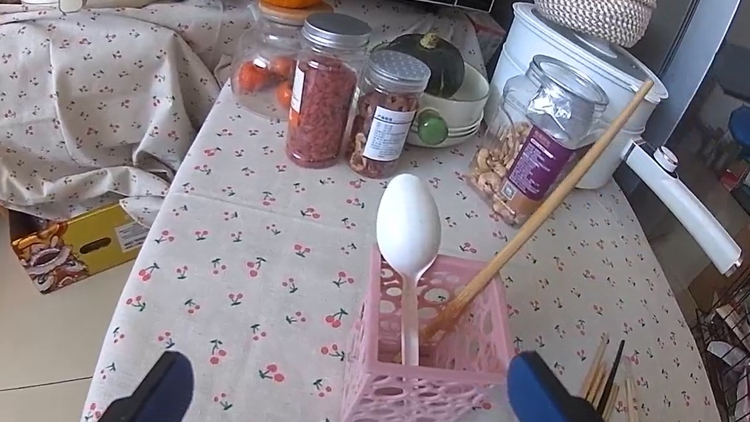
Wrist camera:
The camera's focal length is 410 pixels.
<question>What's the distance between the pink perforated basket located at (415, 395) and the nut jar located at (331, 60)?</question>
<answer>Approximately 10.4 inches.</answer>
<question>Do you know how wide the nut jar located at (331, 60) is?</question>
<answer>Close to 2.2 inches.</answer>
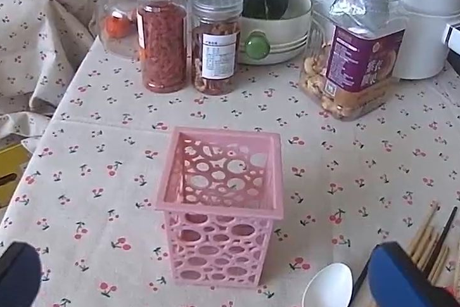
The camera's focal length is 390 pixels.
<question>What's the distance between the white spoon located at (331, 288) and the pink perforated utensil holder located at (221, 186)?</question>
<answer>Approximately 4.8 inches.</answer>
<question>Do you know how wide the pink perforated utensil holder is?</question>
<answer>Close to 2.9 inches.</answer>
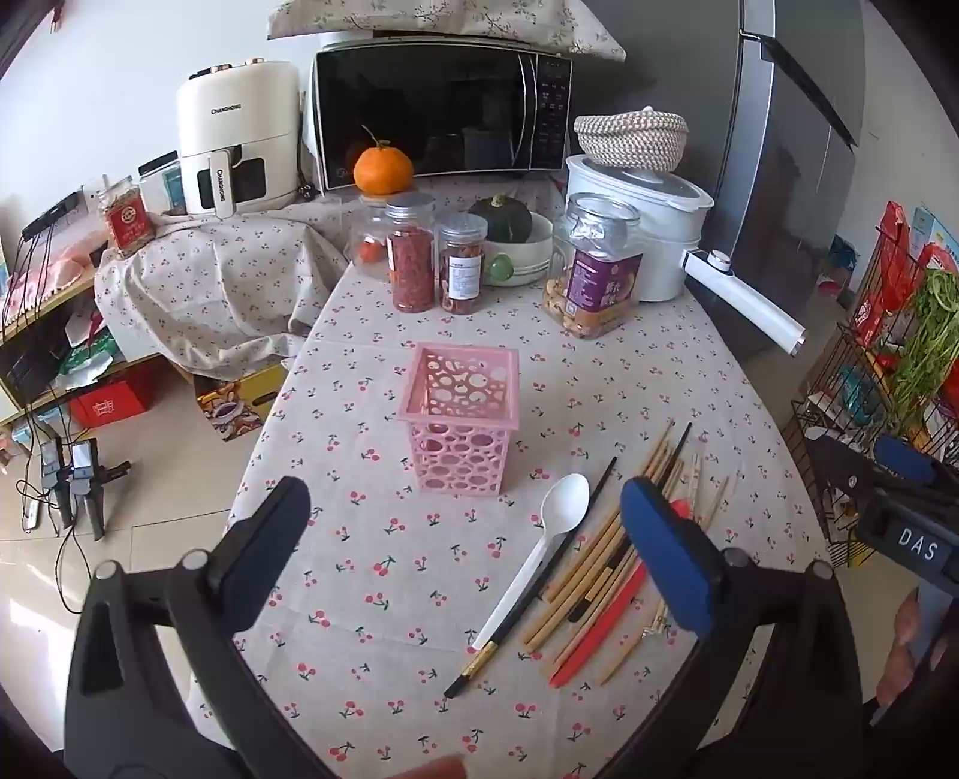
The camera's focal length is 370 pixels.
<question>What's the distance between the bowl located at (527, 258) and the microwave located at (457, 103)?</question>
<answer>Approximately 12.0 inches.</answer>
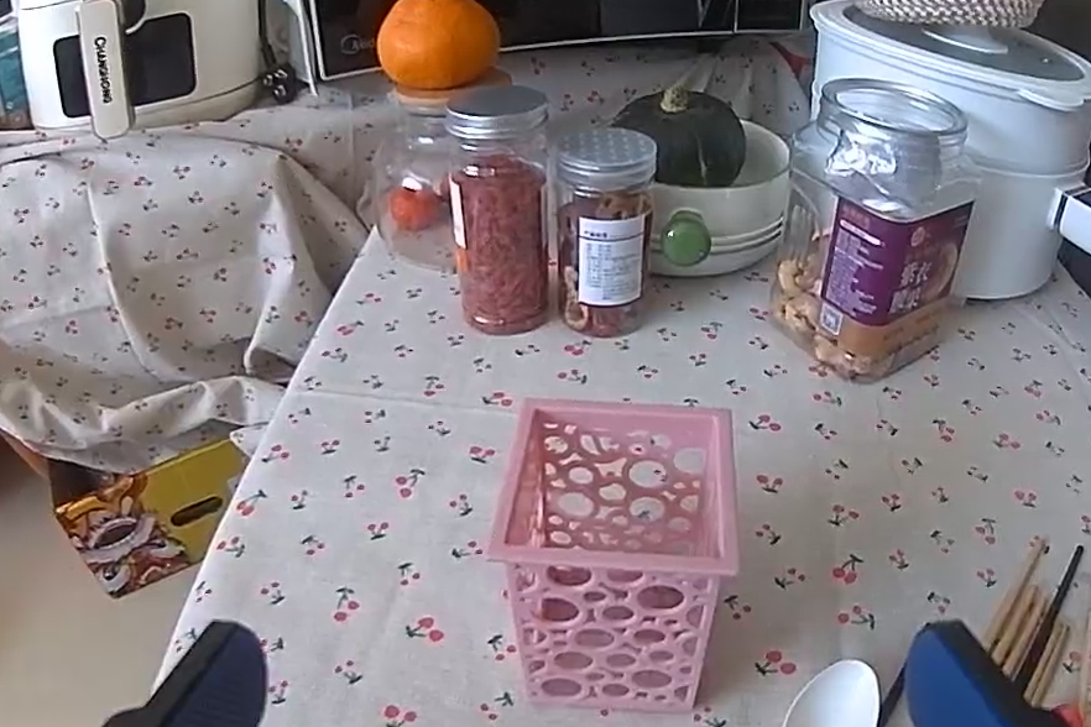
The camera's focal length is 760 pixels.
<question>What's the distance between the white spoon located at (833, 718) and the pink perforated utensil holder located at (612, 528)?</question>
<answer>Approximately 4.8 inches.</answer>
